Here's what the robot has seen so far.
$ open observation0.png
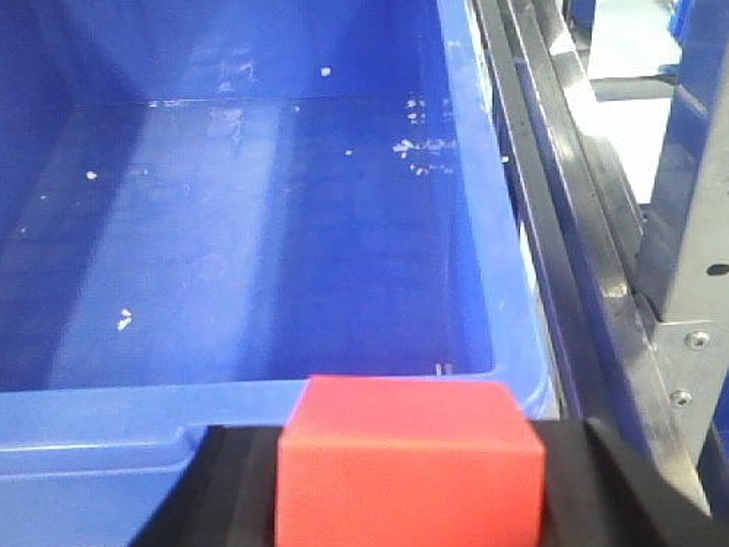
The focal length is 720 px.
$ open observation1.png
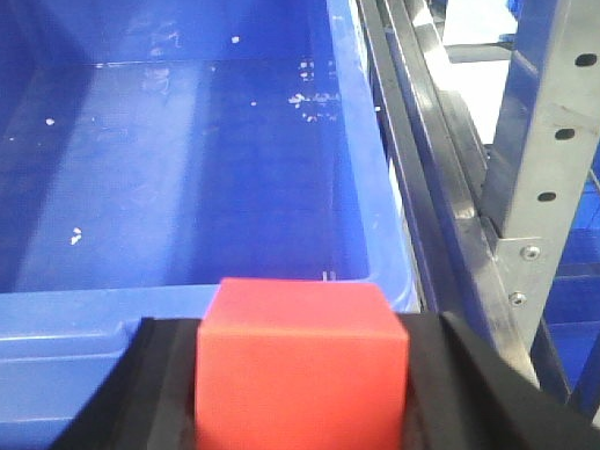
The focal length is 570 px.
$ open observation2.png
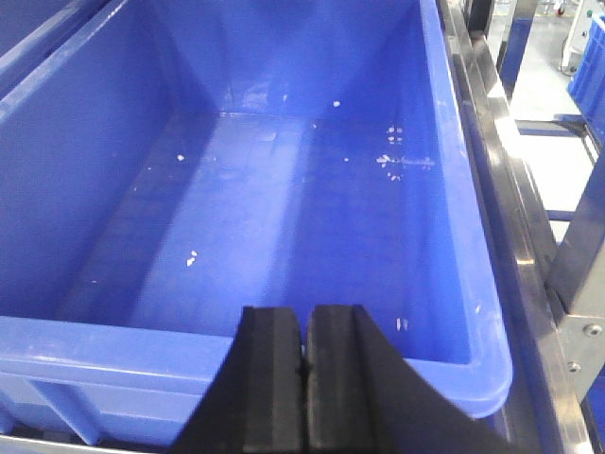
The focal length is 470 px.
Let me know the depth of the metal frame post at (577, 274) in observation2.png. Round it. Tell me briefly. Roughly 37 cm from the viewpoint.
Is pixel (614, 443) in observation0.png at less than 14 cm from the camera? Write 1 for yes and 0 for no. 1
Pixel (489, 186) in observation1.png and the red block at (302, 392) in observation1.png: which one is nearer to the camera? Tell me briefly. The red block at (302, 392) in observation1.png sits closer.
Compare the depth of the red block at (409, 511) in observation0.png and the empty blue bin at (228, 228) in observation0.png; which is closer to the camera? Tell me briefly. The closer one is the red block.
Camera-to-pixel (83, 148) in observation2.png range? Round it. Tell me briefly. Approximately 45 cm.
